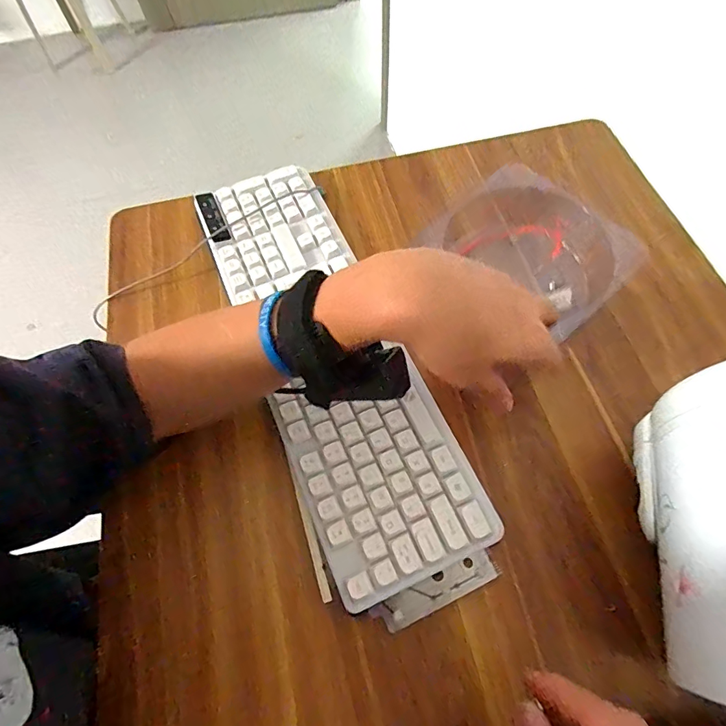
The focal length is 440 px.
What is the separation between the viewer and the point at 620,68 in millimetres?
1367

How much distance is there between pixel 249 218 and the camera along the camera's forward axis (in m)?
0.454

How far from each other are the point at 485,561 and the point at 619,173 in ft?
1.508

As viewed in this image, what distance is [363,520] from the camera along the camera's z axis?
32.6 centimetres

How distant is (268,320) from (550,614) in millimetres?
283

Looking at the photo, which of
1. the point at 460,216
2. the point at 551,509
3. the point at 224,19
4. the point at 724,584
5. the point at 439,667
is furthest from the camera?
the point at 224,19

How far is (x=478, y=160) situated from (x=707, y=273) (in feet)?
0.880

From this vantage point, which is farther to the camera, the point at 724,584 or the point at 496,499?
the point at 496,499

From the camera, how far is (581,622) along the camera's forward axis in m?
0.313

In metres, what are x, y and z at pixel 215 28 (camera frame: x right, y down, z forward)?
(-0.692, -1.568, 2.071)

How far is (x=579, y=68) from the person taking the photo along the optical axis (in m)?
1.431

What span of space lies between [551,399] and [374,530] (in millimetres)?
205

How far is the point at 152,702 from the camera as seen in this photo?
0.977ft

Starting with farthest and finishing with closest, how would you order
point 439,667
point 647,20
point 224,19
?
point 224,19, point 647,20, point 439,667

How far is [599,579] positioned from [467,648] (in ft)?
0.359

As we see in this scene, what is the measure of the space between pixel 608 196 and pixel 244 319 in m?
0.450

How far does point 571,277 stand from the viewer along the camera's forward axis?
1.409ft

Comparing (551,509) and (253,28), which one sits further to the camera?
(253,28)

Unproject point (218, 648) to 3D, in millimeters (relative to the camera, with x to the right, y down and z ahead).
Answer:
(-103, 204, 315)

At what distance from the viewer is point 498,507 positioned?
350 millimetres

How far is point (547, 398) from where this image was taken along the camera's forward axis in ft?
1.336

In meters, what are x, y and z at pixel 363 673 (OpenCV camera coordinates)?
(0.001, 0.215, 0.305)

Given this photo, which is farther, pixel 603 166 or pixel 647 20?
pixel 647 20
